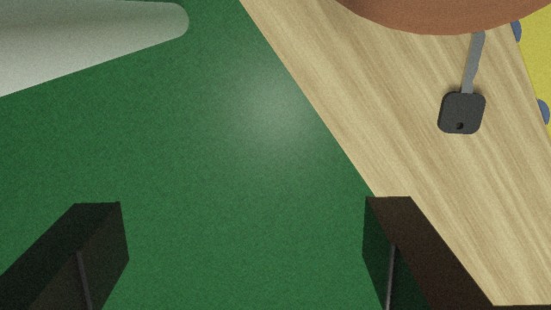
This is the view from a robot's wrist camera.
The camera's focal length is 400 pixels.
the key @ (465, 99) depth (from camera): 0.2 m
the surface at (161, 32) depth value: 0.8 m
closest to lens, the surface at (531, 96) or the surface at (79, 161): the surface at (531, 96)
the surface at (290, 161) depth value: 1.2 m
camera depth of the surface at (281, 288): 1.4 m
